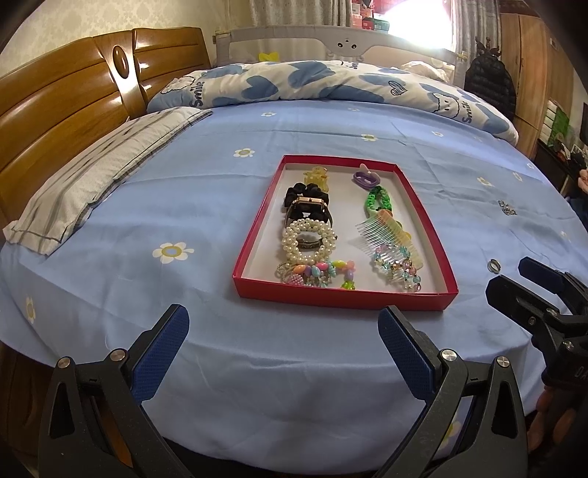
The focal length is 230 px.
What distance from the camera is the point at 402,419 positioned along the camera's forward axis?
116 mm

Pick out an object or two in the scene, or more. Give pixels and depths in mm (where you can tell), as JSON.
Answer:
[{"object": "watch", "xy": [307, 202], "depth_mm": 262}, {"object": "metal ring", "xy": [494, 265]}, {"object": "sparkly brooch", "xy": [506, 208]}, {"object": "rolled blue-and-white quilt", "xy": [330, 81], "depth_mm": 755}, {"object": "pearl bracelet", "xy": [309, 238]}, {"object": "wooden headboard", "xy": [66, 110]}]

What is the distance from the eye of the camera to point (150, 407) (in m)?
0.127

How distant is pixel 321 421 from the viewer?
0.127 meters

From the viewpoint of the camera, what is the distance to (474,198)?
0.328 m

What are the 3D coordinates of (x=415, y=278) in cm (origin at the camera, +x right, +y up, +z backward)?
(12.8, -3.6, -19.2)

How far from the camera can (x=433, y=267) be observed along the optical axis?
212mm

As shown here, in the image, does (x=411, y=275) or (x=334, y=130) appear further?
(x=334, y=130)

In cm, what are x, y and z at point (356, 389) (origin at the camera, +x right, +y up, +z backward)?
(5.4, -10.9, -13.6)

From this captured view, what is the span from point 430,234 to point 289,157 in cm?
27.5

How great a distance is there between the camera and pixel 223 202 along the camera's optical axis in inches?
12.93

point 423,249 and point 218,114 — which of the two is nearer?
point 423,249

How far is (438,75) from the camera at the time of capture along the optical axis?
1.054 meters

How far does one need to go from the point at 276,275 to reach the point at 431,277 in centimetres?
17.0

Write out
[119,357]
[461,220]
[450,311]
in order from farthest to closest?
[461,220]
[450,311]
[119,357]

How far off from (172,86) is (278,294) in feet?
3.483

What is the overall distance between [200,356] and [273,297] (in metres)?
0.081

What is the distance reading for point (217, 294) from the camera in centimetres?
20.5
